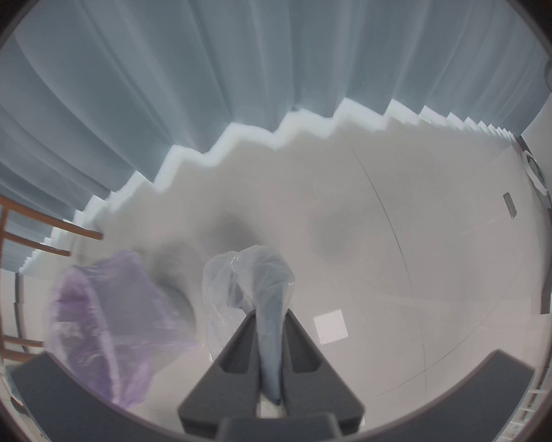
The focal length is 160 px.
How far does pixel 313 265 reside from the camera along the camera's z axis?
0.344 metres

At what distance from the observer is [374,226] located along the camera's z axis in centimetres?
35.8

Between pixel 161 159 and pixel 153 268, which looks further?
pixel 161 159

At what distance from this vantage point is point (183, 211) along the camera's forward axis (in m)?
0.418

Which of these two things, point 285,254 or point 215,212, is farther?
point 215,212

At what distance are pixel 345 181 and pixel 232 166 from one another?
1.029ft

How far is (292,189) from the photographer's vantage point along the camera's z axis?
40.7cm

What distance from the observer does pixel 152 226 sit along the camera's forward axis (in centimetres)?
41.4

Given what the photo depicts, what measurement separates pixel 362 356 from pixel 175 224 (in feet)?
1.865

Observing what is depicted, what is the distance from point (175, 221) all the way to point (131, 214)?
0.694 ft

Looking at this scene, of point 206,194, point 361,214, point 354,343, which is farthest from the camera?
point 206,194

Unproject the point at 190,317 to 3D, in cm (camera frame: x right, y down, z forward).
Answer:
(-20.4, 23.0, 32.5)

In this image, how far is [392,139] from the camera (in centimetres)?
43.3

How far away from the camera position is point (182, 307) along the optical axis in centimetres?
32.9

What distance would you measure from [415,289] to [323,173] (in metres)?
0.373

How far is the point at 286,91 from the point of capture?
37.8 cm

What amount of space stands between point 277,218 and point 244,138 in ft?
0.939

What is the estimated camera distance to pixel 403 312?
286 mm

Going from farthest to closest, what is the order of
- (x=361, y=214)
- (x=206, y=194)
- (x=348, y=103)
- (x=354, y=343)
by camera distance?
(x=348, y=103) > (x=206, y=194) > (x=361, y=214) > (x=354, y=343)

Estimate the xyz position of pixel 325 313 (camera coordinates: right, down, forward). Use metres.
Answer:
(0.106, 0.194, 0.309)

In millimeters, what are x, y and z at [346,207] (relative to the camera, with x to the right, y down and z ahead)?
(171, -34, 379)

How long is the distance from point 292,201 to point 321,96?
0.995 ft

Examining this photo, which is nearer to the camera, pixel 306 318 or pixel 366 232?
pixel 306 318
